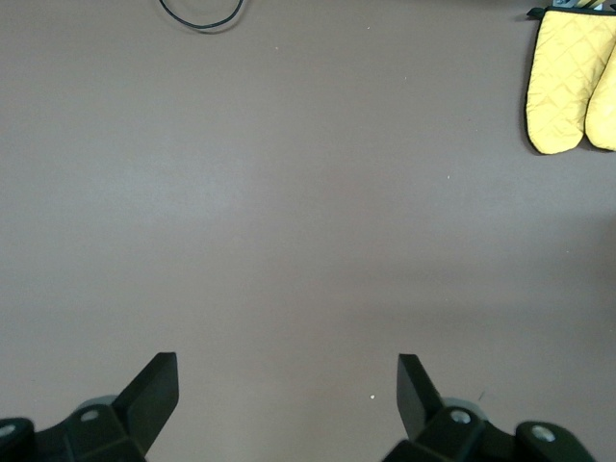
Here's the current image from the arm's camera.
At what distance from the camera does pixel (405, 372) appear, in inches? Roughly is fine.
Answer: ~5 in
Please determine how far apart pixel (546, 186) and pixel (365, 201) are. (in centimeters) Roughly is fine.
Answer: ~31 cm
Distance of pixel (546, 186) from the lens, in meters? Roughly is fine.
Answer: ~0.62 m
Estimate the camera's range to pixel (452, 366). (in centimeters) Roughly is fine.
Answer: ~63 cm
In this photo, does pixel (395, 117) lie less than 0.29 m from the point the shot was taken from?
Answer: no
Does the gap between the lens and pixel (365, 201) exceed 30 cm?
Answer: yes
